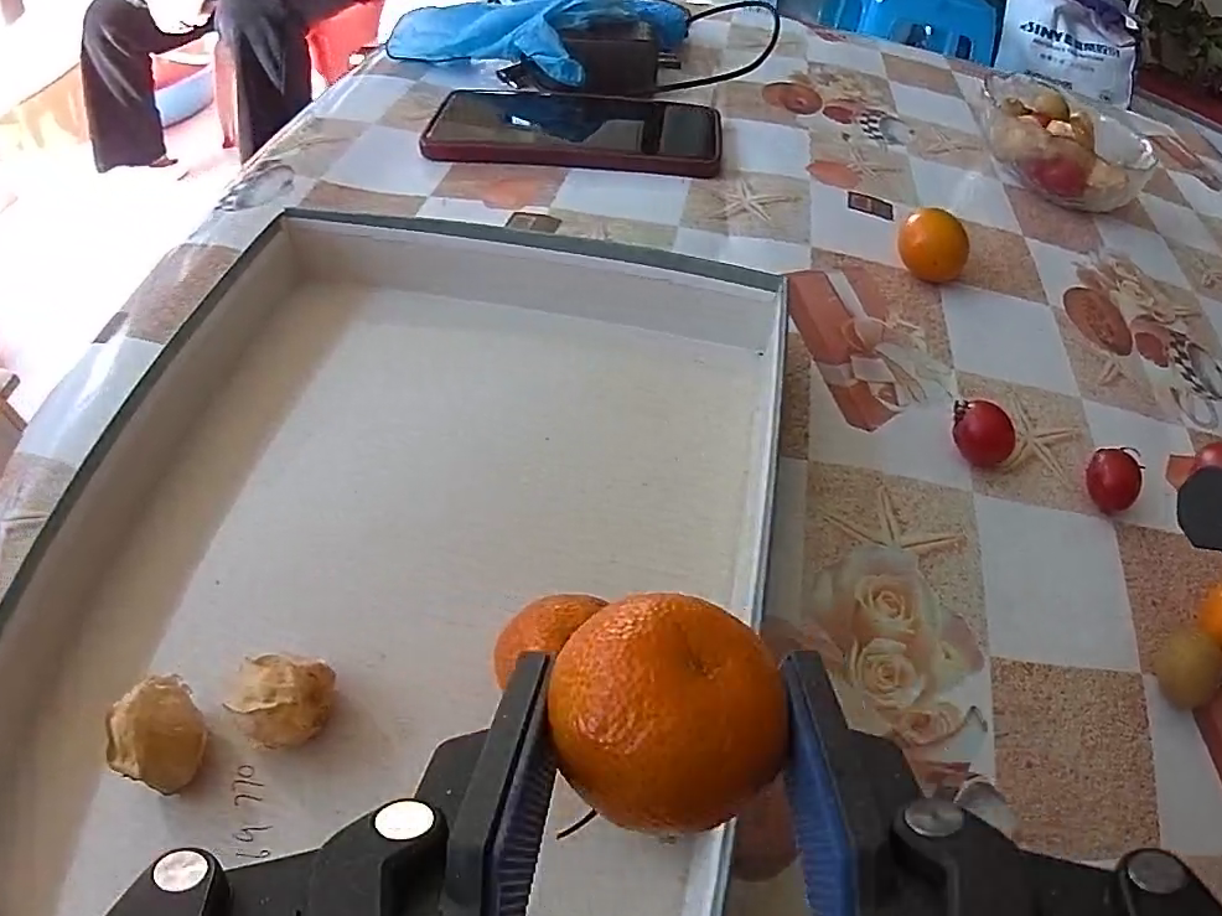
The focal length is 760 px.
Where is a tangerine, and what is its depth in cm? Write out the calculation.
Location: (664, 710)
Edge pixels: (548, 713), (787, 713)
Size in the image = 787 - 548 = 239 px
Real size ~ 3.3 cm
Distance = focal length * real size / size in the image = 760 * 3.3 / 239 = 10.5 cm
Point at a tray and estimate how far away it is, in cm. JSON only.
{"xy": [435, 407], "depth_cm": 25.6}
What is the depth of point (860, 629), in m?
0.22
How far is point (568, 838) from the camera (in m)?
0.17
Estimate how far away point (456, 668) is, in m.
0.20
